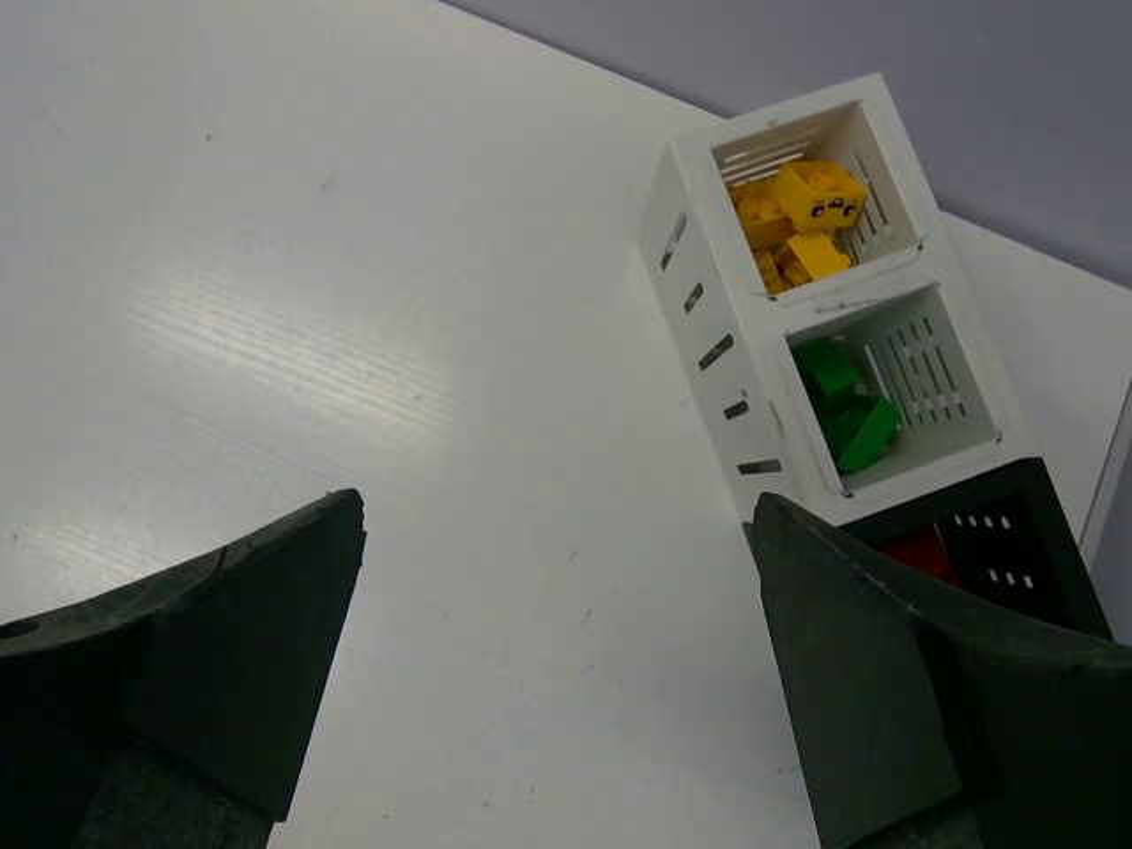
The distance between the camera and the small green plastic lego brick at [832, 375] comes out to 370 millimetres.
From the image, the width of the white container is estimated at 150 millimetres.
